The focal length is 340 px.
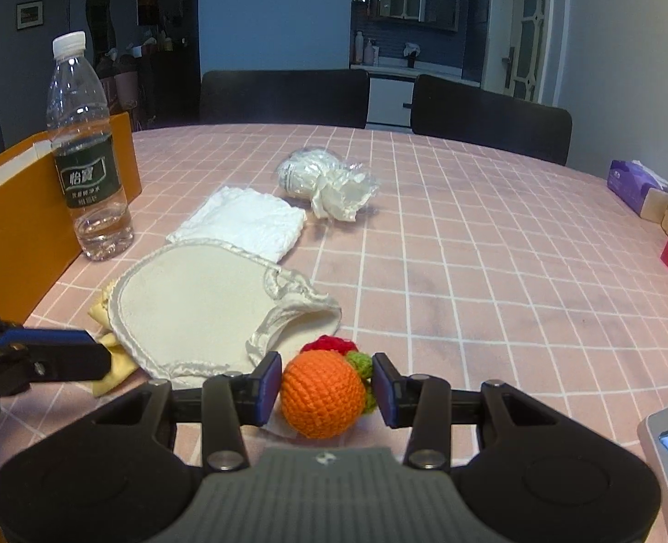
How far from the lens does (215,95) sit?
2.353 feet

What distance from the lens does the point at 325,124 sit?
2.368 ft

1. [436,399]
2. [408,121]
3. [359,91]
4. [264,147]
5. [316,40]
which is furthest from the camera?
[408,121]

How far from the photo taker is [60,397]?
16.8cm

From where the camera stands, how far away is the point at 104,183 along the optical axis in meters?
0.255

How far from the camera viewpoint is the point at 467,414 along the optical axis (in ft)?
0.286

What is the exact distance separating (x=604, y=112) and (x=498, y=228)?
75.7cm

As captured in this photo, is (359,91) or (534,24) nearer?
(359,91)

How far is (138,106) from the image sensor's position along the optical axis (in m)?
2.346

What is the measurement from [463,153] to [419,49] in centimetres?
188.4

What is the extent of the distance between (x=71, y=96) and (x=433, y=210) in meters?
0.397

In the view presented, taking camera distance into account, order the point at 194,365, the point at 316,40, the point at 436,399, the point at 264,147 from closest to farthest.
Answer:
the point at 436,399
the point at 194,365
the point at 264,147
the point at 316,40

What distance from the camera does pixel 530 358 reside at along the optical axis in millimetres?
220

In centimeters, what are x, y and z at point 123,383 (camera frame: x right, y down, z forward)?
(-13.8, 7.3, 18.7)

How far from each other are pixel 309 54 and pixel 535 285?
1852mm

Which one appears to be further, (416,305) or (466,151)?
(466,151)

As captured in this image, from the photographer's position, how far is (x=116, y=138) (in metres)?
0.334

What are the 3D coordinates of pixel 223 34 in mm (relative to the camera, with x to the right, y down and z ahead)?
(-638, -1385, 1589)

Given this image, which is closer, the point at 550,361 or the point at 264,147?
the point at 550,361

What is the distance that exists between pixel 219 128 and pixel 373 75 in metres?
1.423

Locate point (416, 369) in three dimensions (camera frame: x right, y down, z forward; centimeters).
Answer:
(5.4, 6.3, 21.3)

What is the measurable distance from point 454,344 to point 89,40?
3.133 meters

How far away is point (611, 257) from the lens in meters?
0.338
